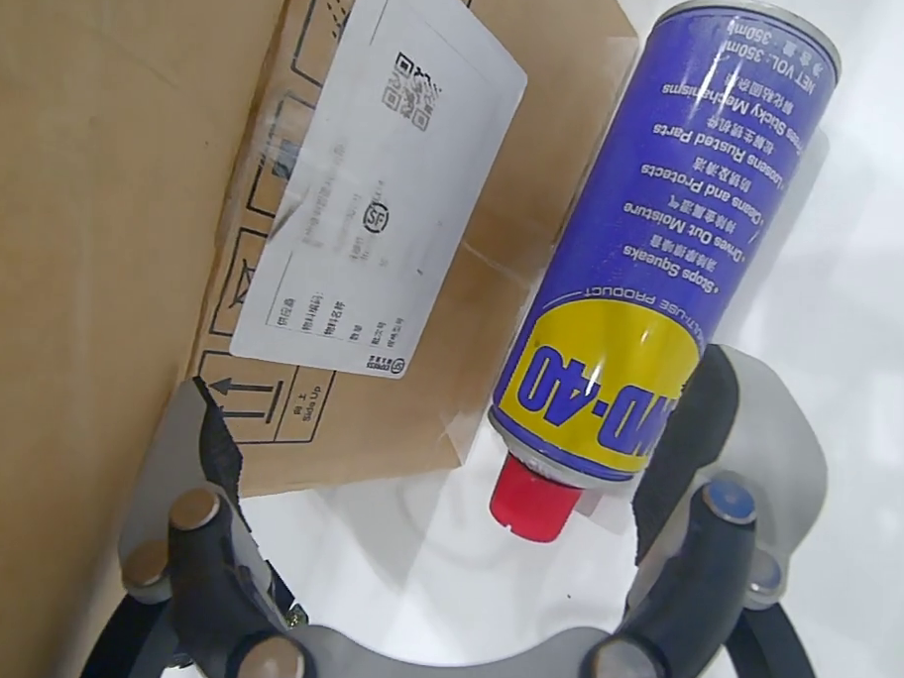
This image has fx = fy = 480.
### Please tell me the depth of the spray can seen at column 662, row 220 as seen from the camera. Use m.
0.153

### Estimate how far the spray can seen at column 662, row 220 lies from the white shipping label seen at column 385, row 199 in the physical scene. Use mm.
93

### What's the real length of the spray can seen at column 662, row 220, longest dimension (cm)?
20.7

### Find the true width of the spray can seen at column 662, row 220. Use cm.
6.3

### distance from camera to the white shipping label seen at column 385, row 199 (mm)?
165

